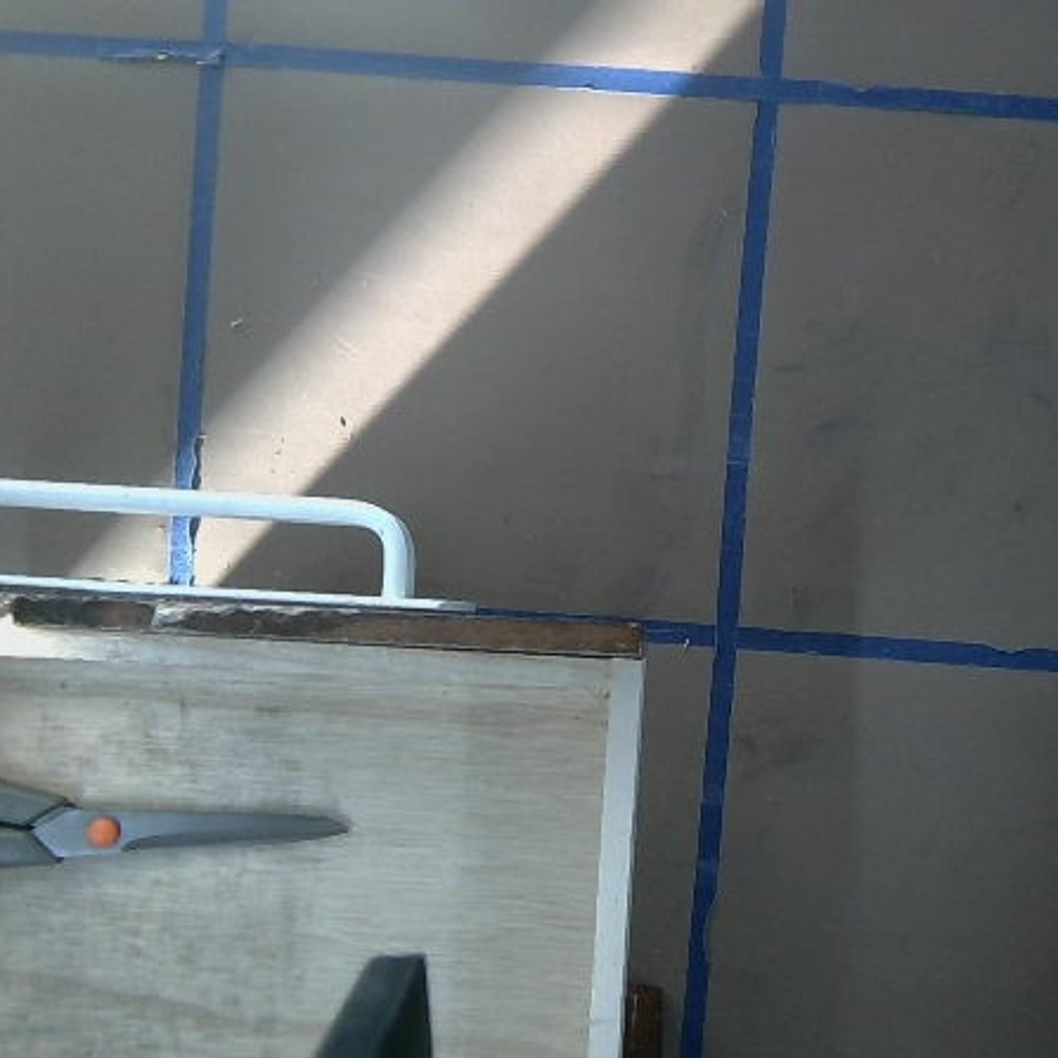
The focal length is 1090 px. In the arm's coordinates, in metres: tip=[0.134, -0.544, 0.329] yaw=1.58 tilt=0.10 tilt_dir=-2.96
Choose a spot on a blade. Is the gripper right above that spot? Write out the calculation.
Blade: pixel (72, 829)
Going straight down, the gripper lands at: (718, 702)
Offset right in the image ≈ -0.220 m
Offset up in the image ≈ -0.026 m
Image right, in the arm's axes = (cos(yaw), sin(yaw)) = (cos(1.58), sin(1.58)) = (-0.009, 1.000)
Image up, in the arm's axes = (-sin(yaw), cos(yaw)) = (-1.000, -0.009)
Move = offset right × image right + offset up × image up = -0.220 × (-0.009, 1.000) + (-0.026) × (-1.000, -0.009) = (0.028, -0.220) m
Goal = tip + move = (0.134, -0.544) + (0.028, -0.220) = (0.162, -0.764) m
Length of the move = √(0.028² + (-0.220)²) = 0.222 m
Lined up (within 0.02 m)? 0.222 ≥ 0.02, so no
